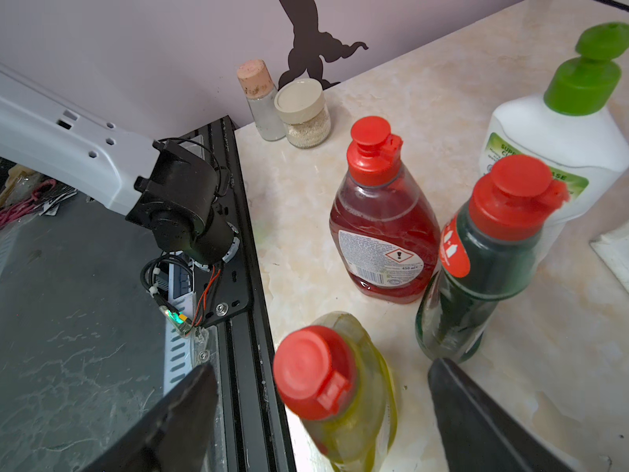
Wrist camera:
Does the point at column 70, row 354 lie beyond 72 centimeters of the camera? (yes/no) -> no
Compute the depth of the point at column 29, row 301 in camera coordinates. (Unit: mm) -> ~444 millimeters
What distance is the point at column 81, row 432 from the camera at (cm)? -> ~31.6 centimeters
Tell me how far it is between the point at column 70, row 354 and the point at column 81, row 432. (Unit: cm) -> ~10.4 centimeters
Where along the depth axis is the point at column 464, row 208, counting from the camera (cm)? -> ~13.1 centimeters
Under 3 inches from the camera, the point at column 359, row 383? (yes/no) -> no
